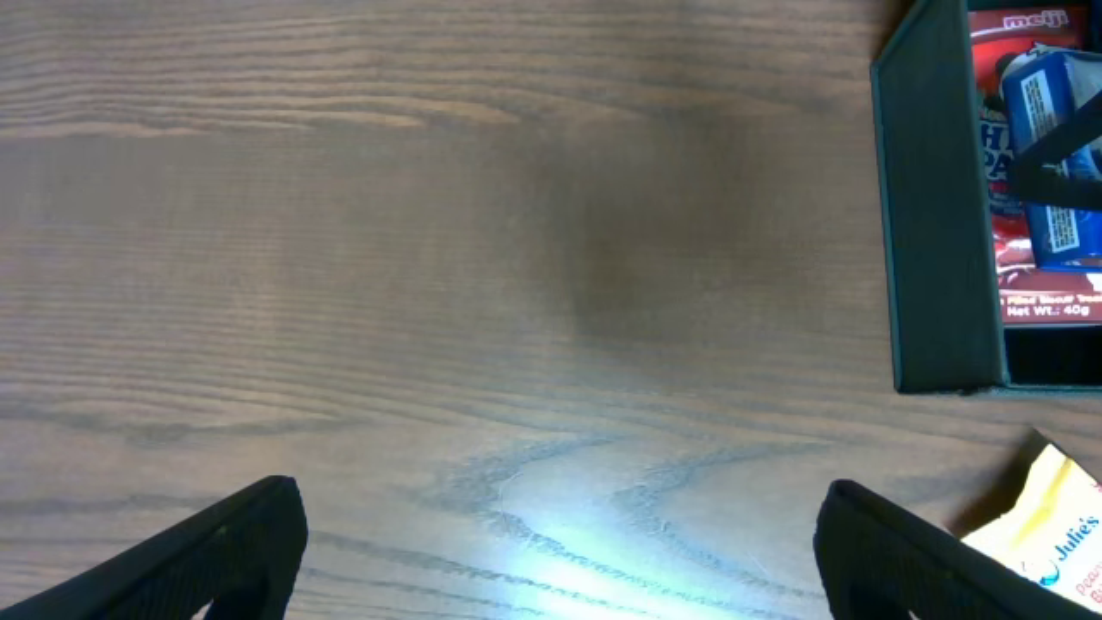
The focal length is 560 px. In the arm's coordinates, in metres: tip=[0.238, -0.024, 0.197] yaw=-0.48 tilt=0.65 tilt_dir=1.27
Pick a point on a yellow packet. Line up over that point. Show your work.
Yellow packet: at (1042, 539)
Going straight down, the gripper lands at: (602, 444)
Error right in the image ≈ 0.197 m
Error up in the image ≈ -0.037 m
Image right, in the arm's axes = (cos(yaw), sin(yaw)) = (cos(-0.48), sin(-0.48)) = (0.887, -0.462)
Image up, in the arm's axes = (-sin(yaw), cos(yaw)) = (0.462, 0.887)
Move = error right · image right + error up · image up = 0.197 · (0.887, -0.462) + (-0.037) · (0.462, 0.887) = (0.158, -0.124) m
Target = tip + move = (0.238, -0.024) + (0.158, -0.124) = (0.396, -0.148) m
Distance to move = √(0.158² + (-0.124)²) = 0.201 m
Already lined up (within 0.02 m)? 0.201 ≥ 0.02, so no
